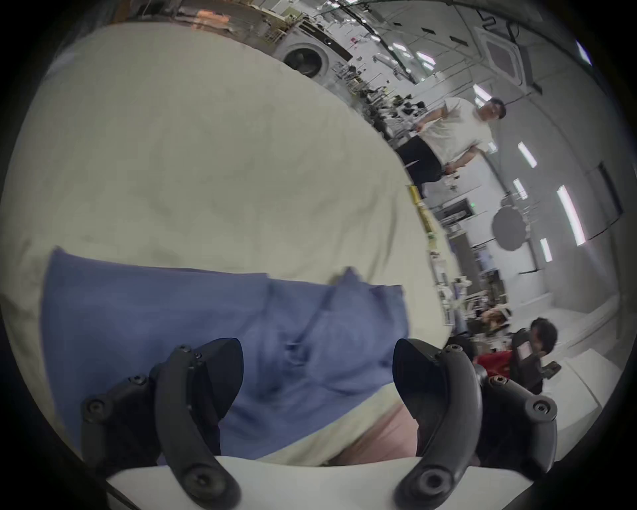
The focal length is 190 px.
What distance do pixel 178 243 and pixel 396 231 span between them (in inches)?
19.23

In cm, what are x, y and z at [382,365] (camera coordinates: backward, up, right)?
(-22.7, -15.5, 9.0)

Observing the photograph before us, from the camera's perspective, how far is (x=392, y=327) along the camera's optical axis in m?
0.248

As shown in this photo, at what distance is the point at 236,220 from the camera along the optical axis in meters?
0.179

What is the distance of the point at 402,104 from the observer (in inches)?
149.17

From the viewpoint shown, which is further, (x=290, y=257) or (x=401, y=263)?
(x=401, y=263)

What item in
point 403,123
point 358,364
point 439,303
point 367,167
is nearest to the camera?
point 358,364

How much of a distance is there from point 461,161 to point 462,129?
308 mm

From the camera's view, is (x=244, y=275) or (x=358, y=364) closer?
(x=244, y=275)

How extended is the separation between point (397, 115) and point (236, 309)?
5468 millimetres

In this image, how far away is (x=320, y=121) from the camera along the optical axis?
41.6cm

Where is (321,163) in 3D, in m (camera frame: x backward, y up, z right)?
(-0.334, 0.176, 0.005)

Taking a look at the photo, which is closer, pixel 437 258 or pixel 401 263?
pixel 401 263

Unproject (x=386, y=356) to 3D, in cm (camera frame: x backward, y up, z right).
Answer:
(-23.2, -14.4, 9.6)

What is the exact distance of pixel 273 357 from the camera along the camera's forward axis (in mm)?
152

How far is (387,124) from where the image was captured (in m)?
3.874

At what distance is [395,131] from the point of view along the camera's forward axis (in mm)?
4194

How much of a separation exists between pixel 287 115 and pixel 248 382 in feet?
1.453

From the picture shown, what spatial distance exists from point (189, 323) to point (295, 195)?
20.5cm

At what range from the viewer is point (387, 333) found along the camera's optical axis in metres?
0.240

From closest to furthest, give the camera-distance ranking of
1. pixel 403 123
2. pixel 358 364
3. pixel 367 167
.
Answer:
pixel 358 364
pixel 367 167
pixel 403 123

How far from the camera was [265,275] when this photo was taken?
0.178 metres

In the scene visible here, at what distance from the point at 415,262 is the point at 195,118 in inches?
24.47
